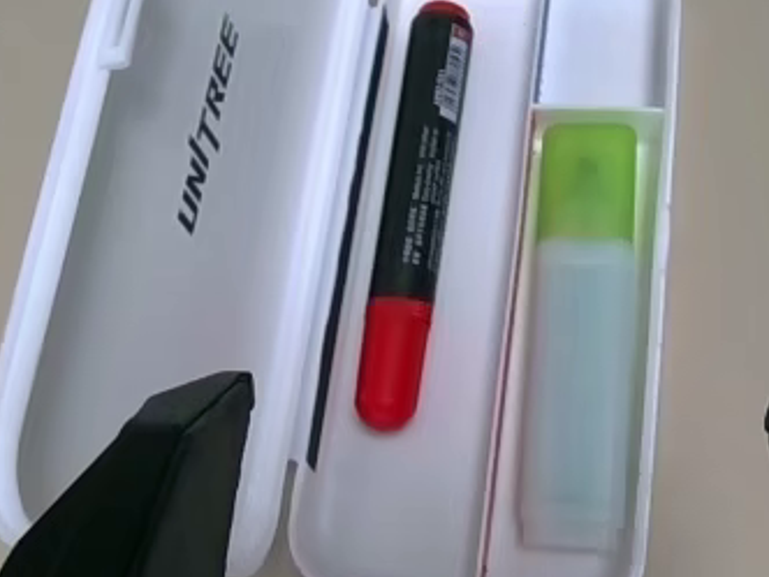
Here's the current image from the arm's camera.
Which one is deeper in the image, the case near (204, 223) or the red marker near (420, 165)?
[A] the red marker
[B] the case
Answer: A
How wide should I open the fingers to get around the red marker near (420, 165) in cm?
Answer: 1.7 centimetres
